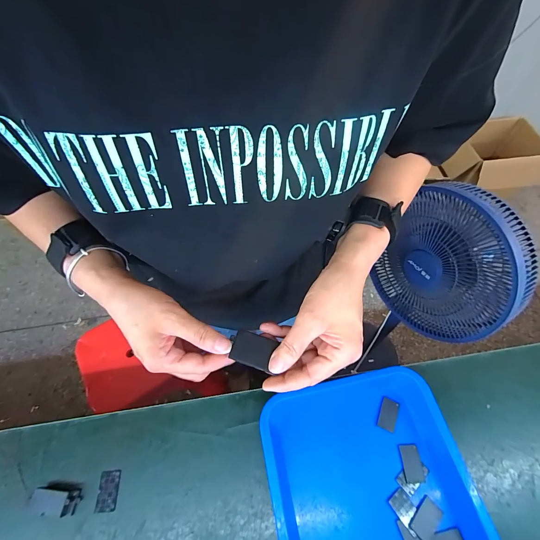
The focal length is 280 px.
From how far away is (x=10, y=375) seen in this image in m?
1.184

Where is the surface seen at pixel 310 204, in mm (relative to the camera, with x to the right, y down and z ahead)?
(36, -58, 249)

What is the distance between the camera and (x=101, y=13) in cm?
14.0

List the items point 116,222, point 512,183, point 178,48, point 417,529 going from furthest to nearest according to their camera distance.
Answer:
point 512,183, point 417,529, point 116,222, point 178,48

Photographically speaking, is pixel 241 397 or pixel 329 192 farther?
pixel 241 397

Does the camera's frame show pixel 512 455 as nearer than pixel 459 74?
No

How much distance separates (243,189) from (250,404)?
1.245 feet

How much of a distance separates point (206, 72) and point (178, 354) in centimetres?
22.2

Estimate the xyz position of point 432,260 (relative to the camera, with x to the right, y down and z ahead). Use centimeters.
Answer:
(30.4, -1.7, 52.8)

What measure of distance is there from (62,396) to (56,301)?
45.9 centimetres

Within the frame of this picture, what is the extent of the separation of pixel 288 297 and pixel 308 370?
150 millimetres

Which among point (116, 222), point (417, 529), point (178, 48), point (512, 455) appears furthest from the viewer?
point (512, 455)

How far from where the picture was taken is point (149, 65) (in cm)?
15.9

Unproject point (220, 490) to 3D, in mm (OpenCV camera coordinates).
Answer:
(-73, 326, 417)

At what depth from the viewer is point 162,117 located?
0.598 ft

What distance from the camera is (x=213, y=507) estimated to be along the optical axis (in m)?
0.407

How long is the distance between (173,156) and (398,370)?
1.503 ft

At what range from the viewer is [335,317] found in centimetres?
24.6

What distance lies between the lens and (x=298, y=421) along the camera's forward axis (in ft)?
1.521

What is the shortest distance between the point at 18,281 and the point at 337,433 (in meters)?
1.652

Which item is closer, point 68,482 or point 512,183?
point 68,482

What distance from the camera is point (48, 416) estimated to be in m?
1.087

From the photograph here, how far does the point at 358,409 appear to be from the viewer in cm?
47.4
